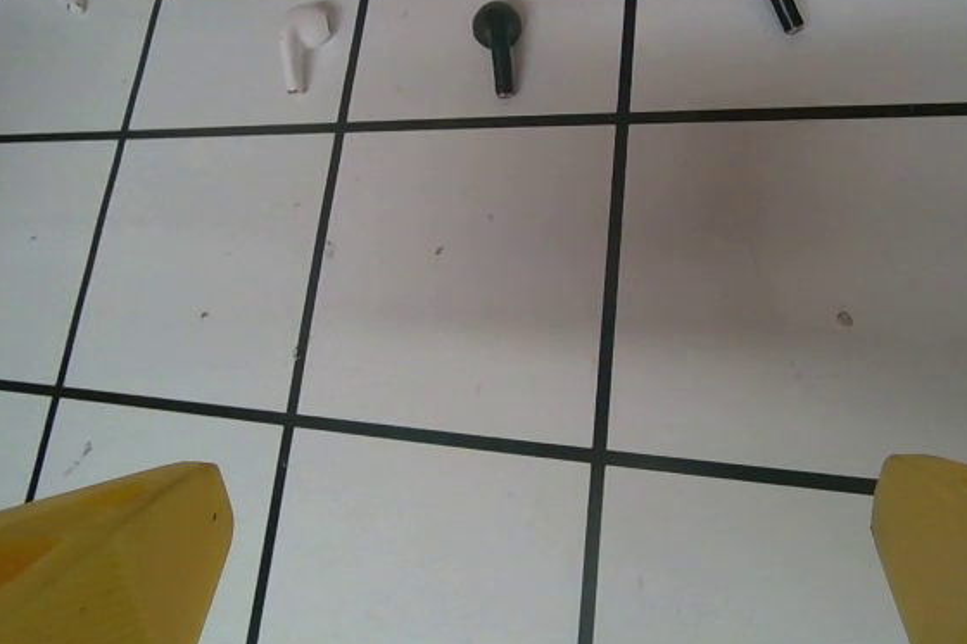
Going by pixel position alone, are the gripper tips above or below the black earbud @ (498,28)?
below
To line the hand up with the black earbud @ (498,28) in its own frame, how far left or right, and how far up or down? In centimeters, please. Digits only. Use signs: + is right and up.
-1.5, 3.6
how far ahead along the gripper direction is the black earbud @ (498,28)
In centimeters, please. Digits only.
16.3
